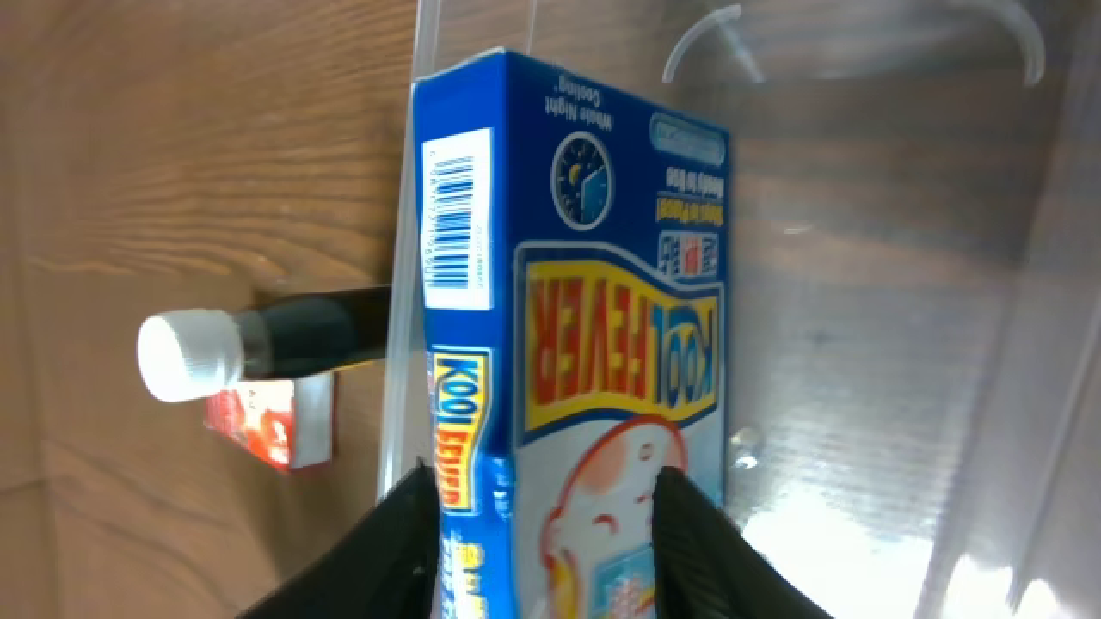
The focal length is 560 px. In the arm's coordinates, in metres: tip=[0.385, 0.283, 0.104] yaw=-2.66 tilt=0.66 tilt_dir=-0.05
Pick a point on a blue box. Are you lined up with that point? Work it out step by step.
Blue box: at (585, 327)
Where the gripper would land if lowered straight down: (692, 410)
Gap right in the image ≈ -0.010 m
Gap up in the image ≈ 0.028 m
Image right, in the arm's axes = (cos(yaw), sin(yaw)) = (cos(-2.66), sin(-2.66)) = (-0.886, -0.463)
Image up, in the arm's axes = (-sin(yaw), cos(yaw)) = (0.463, -0.886)
Move = gap right × image right + gap up × image up = -0.010 × (-0.886, -0.463) + 0.028 × (0.463, -0.886) = (0.022, -0.020) m
Goal = tip + move = (0.385, 0.283) + (0.022, -0.020) = (0.407, 0.263) m
Length of the move = √(0.022² + (-0.020)²) = 0.030 m
Lined up (within 0.02 m)? 0.030 ≥ 0.02, so no
